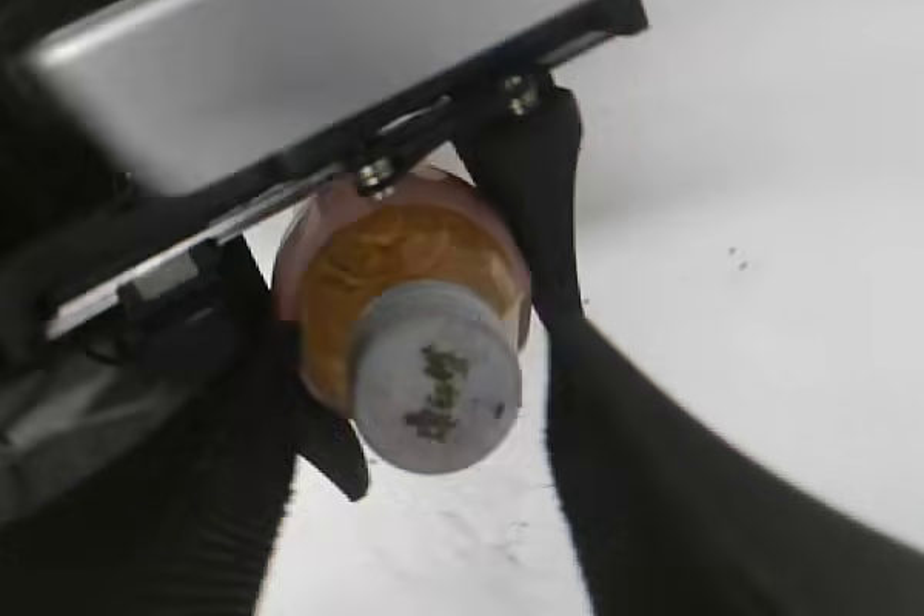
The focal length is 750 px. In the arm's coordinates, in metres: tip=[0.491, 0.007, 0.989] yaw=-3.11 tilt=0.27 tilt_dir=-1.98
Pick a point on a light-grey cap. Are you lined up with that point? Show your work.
Light-grey cap: at (435, 390)
Where the gripper would land: (427, 374)
Gap right in the picture: about 0.002 m
Gap up in the picture: about -0.002 m
Picture right, in the arm's axes = (cos(yaw), sin(yaw)) = (cos(-3.11), sin(-3.11)) = (-1.000, -0.032)
Picture up, in the arm's axes = (-sin(yaw), cos(yaw)) = (0.032, -1.000)
Move = gap right * picture right + gap up * picture up = 0.002 * (-1.000, -0.032) + (-0.002) * (0.032, -1.000) = (-0.002, 0.002) m
Goal = tip + move = (0.491, 0.007) + (-0.002, 0.002) = (0.489, 0.009) m
Length of the move = sqrt((-0.002)^2 + 0.002^2) = 0.003 m
Lined up (within 0.02 m)? 0.003 < 0.02, so yes
